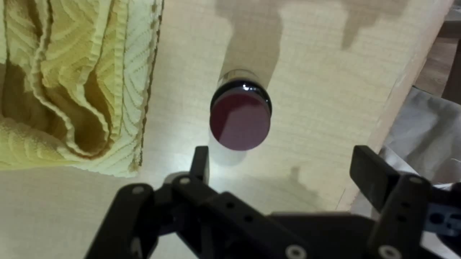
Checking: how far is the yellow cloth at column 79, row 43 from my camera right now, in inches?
about 8.3 in
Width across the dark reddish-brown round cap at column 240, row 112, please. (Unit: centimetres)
about 3.8 cm
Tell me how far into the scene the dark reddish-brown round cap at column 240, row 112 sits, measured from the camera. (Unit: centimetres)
about 16.5 cm
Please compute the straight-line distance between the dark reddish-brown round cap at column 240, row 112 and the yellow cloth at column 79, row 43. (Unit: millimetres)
about 146 mm
